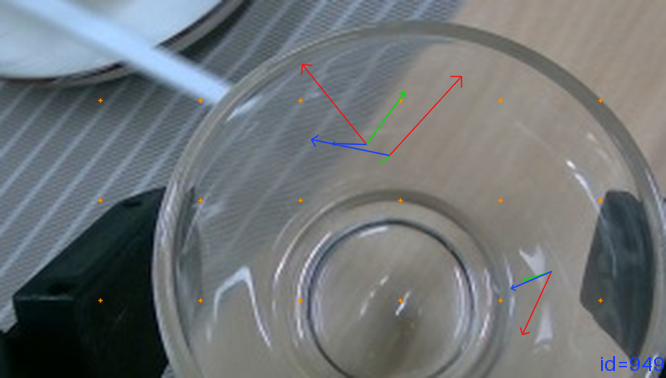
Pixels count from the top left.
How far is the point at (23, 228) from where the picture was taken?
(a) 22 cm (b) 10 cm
(a) 22 cm

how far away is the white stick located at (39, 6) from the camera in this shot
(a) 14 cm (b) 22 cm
(b) 22 cm

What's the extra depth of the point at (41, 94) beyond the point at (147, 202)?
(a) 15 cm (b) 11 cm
(a) 15 cm

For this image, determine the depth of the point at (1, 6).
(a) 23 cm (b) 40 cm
(a) 23 cm

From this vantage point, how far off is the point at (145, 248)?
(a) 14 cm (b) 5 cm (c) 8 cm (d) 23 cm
(c) 8 cm

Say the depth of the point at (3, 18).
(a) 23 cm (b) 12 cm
(a) 23 cm

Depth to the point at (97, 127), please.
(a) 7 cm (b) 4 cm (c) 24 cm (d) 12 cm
(c) 24 cm

